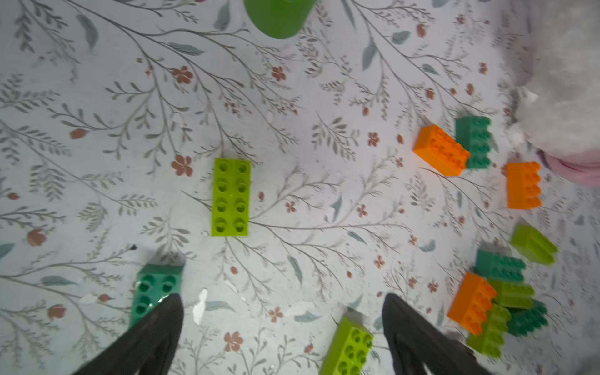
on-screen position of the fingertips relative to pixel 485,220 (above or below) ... Below.
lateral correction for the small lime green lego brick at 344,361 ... Right.
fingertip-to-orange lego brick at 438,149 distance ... 25.9 centimetres.
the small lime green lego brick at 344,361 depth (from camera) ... 21.8 centimetres.
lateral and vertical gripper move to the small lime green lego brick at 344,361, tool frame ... Right by 6.2 centimetres / down by 16.4 centimetres.
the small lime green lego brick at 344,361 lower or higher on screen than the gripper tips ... Lower.
